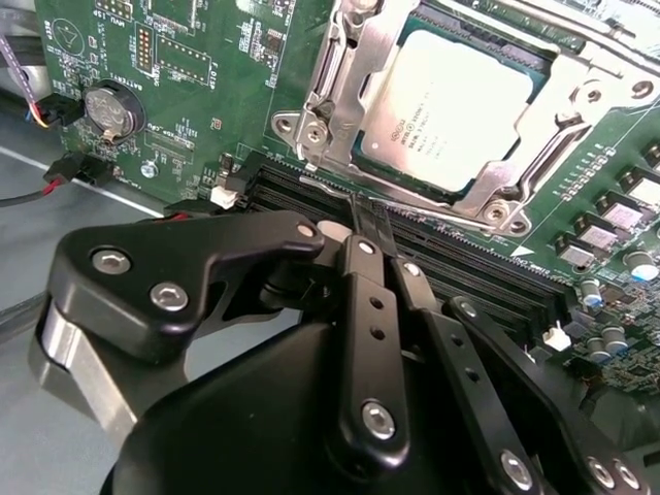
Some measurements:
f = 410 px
- When you look at this picture and think about how far things are from the camera, which would you say is nearer, the spot at pixel 218,472 or the spot at pixel 327,285?
= spot at pixel 218,472
- Estimate depth: the spot at pixel 327,395. [cm]
= 7.2
- Checking: how far is the spot at pixel 241,423 from the spot at pixel 615,71, in cm?
= 12.6
- Q: distance between the spot at pixel 327,395 and the spot at pixel 327,285, in cm?
= 4.5
- Compare the depth of the spot at pixel 615,71 and the spot at pixel 217,24; which is closer to the camera?
= spot at pixel 615,71
- Depth to the spot at pixel 241,423, please. [cm]
= 6.2
